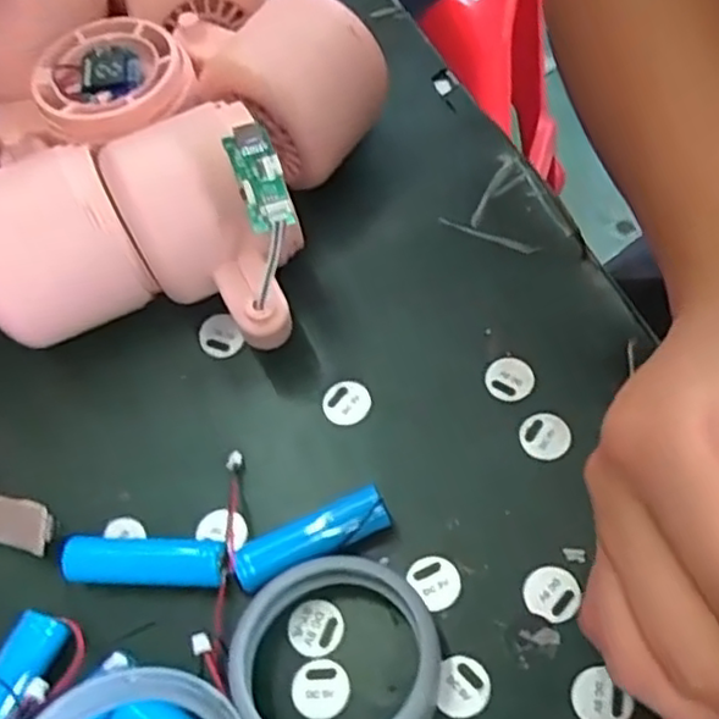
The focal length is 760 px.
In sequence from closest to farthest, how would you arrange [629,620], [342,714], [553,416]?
[629,620], [342,714], [553,416]

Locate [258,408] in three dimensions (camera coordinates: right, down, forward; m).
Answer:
(-0.034, 0.018, 0.273)

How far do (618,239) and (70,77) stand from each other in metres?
1.091

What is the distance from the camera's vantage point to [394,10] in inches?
14.73

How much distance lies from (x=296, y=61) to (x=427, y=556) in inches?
7.27

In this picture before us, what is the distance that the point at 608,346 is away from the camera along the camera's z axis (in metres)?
0.262

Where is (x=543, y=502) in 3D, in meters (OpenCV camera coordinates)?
(0.060, 0.046, 0.237)

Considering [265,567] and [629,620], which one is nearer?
[629,620]

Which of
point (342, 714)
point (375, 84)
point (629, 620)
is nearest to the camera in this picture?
point (629, 620)

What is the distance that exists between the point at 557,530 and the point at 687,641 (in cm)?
8.2

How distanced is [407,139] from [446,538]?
0.572 feet

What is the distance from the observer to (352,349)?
0.912ft

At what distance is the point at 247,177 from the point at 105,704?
156 mm

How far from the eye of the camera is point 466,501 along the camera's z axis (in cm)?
24.3

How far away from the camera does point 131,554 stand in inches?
9.53

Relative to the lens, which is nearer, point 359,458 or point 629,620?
point 629,620

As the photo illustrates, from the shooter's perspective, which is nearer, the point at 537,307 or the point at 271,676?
the point at 271,676

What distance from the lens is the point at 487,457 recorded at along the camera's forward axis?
25.0cm

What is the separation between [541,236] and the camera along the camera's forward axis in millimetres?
291

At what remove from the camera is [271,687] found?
22.4cm

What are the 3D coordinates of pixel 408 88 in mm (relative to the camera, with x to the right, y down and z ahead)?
(23, -117, 339)

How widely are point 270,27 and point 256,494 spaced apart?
0.567 ft

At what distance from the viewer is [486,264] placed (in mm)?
294
